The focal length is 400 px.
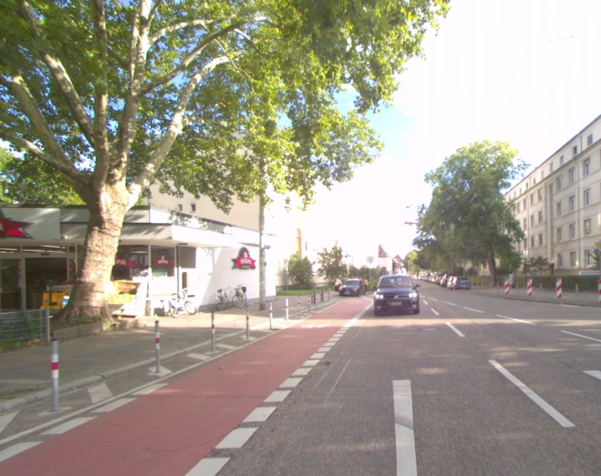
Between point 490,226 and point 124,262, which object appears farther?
point 490,226

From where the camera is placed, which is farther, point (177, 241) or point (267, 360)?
point (177, 241)

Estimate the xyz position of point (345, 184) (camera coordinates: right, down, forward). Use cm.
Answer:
(235, -256, 1989)

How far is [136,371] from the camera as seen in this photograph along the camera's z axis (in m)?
8.54

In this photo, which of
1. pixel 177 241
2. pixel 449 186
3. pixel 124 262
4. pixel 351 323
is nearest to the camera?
pixel 351 323

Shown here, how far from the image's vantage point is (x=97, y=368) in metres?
8.87

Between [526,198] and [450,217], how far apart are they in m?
22.3

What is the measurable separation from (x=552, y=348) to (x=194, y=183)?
15.9 metres

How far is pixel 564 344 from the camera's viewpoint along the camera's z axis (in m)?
7.84

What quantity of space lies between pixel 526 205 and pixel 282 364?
60.1 m

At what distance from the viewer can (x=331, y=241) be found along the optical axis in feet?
206

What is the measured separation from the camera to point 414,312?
1630 centimetres

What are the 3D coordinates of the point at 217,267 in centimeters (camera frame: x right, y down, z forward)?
(-386, 159, 2167)

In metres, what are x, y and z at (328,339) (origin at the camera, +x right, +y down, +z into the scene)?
(0.86, 2.84, 11.16)

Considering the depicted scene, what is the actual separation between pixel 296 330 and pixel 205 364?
5.26m

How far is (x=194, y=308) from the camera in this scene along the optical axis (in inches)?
712

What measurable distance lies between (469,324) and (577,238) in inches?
1375

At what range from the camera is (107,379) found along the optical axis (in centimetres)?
797

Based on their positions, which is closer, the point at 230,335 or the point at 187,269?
the point at 230,335

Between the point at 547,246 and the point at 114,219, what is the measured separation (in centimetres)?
4966

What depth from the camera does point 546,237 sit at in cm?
4675

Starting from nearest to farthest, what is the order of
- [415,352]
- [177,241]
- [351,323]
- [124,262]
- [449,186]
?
[415,352] → [351,323] → [177,241] → [124,262] → [449,186]

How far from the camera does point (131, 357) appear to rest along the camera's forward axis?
10.0m
